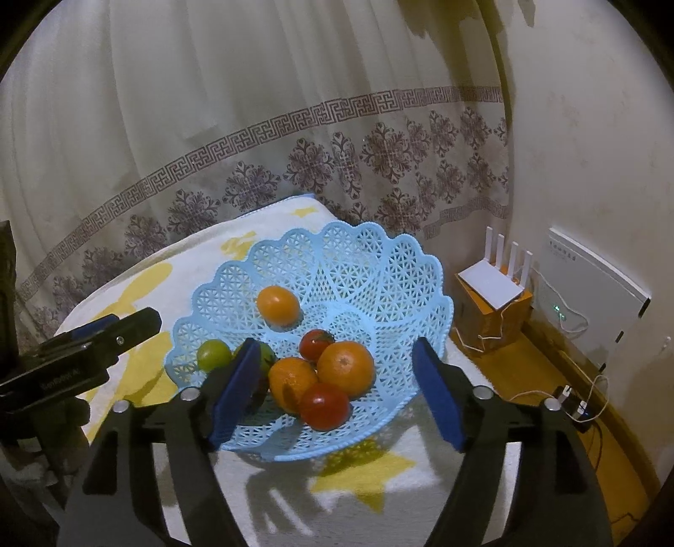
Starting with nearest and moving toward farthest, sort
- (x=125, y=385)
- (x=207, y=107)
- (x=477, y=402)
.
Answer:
(x=477, y=402), (x=125, y=385), (x=207, y=107)

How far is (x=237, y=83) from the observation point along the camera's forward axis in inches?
16.63

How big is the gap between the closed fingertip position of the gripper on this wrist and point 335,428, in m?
0.051

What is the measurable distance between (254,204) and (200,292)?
0.430m

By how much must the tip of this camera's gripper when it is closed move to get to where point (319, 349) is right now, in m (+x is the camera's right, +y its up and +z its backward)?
(-0.012, -0.016, -0.050)

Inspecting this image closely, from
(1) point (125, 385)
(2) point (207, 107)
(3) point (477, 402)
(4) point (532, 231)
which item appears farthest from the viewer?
(4) point (532, 231)

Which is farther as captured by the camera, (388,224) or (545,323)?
(545,323)

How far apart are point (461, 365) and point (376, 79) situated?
550 millimetres

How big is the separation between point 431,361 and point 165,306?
1.252 feet

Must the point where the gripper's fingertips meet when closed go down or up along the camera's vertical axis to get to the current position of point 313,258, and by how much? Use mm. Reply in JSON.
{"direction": "up", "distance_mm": 54}

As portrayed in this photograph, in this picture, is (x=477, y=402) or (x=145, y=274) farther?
(x=145, y=274)

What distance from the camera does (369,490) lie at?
0.109m

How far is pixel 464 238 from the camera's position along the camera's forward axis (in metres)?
0.853

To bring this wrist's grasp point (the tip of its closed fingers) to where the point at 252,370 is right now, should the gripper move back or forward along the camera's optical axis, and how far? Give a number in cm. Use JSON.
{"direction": "back", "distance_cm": 3.0}

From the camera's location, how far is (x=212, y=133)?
0.470 meters

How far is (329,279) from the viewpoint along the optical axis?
0.258m

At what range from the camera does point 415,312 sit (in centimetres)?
18.2

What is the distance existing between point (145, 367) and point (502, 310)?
0.931m

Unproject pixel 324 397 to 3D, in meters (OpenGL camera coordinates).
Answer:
(-0.005, -0.068, -0.133)

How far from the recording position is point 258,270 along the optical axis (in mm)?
259

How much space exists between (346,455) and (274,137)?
0.593 metres

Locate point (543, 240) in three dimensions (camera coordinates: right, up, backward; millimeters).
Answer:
(689, 117, -641)

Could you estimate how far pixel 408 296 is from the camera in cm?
19.7

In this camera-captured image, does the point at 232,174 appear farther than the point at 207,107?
Yes

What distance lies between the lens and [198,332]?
20.0 centimetres

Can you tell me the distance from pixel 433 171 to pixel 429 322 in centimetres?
63.8

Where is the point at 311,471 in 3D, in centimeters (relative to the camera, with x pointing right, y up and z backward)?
(-1.4, -12.1, -12.5)
